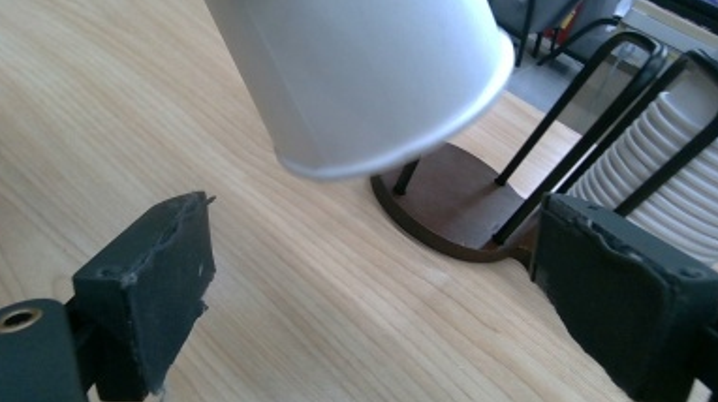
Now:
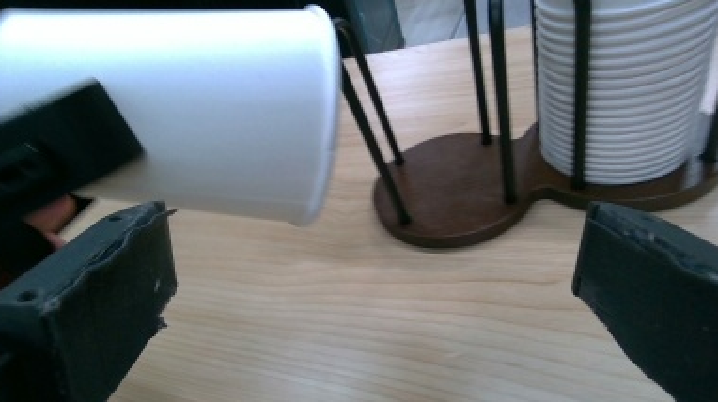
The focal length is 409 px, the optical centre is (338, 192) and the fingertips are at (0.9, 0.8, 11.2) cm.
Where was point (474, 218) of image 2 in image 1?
[459, 232]
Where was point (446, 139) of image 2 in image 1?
[466, 156]
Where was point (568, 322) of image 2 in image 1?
[490, 369]
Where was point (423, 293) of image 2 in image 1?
[378, 262]
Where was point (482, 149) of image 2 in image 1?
[493, 185]
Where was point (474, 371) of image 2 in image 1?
[391, 356]
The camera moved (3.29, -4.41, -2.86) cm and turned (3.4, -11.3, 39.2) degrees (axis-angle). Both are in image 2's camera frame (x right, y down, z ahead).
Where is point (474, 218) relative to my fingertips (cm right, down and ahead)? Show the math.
In image 1: (459, 232)
Lens distortion: small
Corrected for the turn = (459, 232) rotated by (-3.4, 11.3, -39.2) degrees = (554, 138)
Parallax in x = 554 - 474 = 80 px
Pixels from centre = 554 - 338 = 216 px
Depth = (focal length × move right - pixels from centre × move ahead) / parallax = (409 × 3.29 - 216 × (-2.86)) / 80 = (1345.61 - (-617.76)) / 80 = 1963.37 / 80 = 24.5 cm
Right of the camera = (x - centre x) × depth / focal length = (474 - 338) × 24.5 / 409 = 8.1 cm
Down from the camera = (y - centre y) × depth / focal length = (218 - 192) × 24.5 / 409 = 1.6 cm
From the fingertips = (right, down, depth) - fingertips = (8.1, 1.6, 24.5) - (0.9, 0.8, 11.2) = (7.2, 0.8, 13.3) cm
Between the fingers? no
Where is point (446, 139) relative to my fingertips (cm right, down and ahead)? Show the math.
In image 1: (466, 156)
Lens distortion: small
Corrected for the turn = (466, 156) rotated by (-3.4, 11.3, -39.2) degrees = (505, 72)
Parallax in y = 72 - 139 = -67 px
Pixels from centre = 72 - 192 = -120 px
Depth = (focal length × move down - pixels from centre × move ahead) / parallax = (409 × (-4.41) - (-120) × (-2.86)) / (-67) = (-1803.69 - 343.2) / (-67) = -2146.89 / (-67) = 32.0 cm
Right of the camera = (x - centre x) × depth / focal length = (446 - 338) × 32.0 / 409 = 8.4 cm
Down from the camera = (y - centre y) × depth / focal length = (139 - 192) × 32.0 / 409 = -4.1 cm
From the fingertips = (right, down, depth) - fingertips = (8.4, -4.1, 32.0) - (0.9, 0.8, 11.2) = (7.5, -4.9, 20.8) cm
Between the fingers? no
